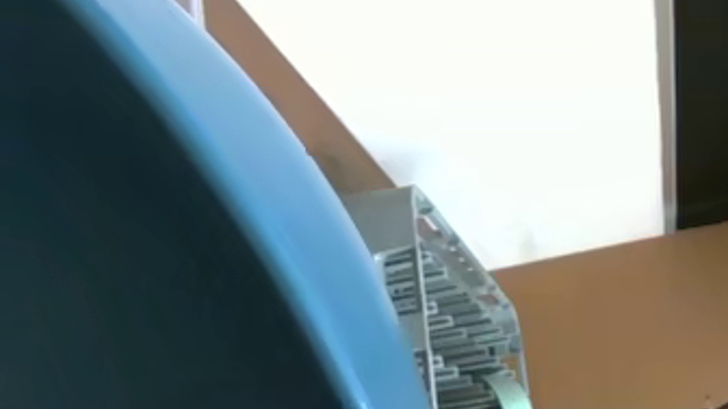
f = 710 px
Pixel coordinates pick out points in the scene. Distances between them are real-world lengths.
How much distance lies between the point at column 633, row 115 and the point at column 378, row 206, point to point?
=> approx. 0.384 meters
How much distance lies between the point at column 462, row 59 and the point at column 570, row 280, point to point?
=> approx. 0.619 meters
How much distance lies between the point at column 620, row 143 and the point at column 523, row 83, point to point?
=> approx. 0.220 meters
